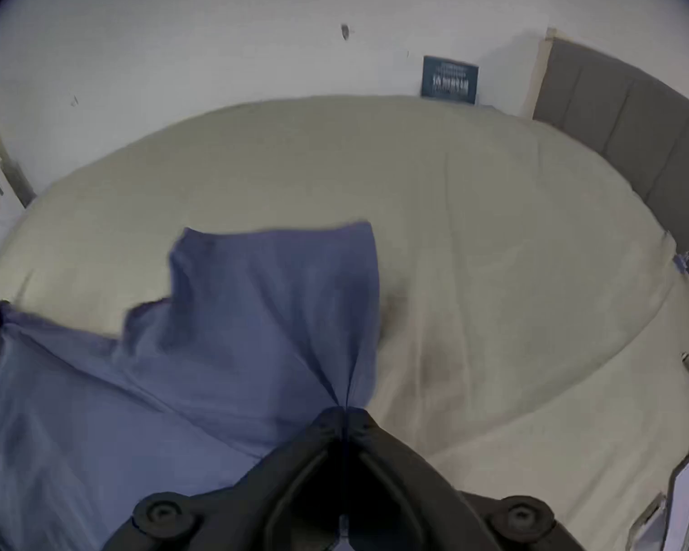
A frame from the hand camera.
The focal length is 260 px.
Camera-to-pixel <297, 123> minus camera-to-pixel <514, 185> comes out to seventeen centimetres.
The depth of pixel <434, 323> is seventeen centimetres.
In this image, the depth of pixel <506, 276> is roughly twenty centimetres.
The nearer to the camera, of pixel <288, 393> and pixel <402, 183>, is pixel <288, 393>.
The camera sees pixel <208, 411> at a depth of fourteen centimetres.
